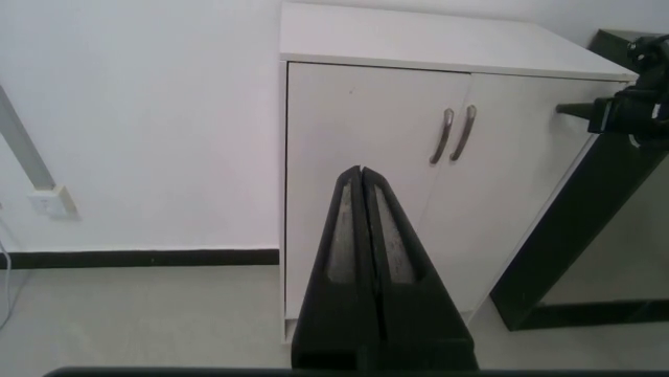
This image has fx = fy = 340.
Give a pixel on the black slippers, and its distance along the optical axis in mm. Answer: I can't spot any black slippers.
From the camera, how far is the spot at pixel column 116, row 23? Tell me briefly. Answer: 691 millimeters or so.
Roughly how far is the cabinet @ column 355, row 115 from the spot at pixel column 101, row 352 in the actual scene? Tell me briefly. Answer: I get 987 millimeters.
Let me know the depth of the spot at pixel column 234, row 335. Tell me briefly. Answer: I'd estimate 1025 millimeters.
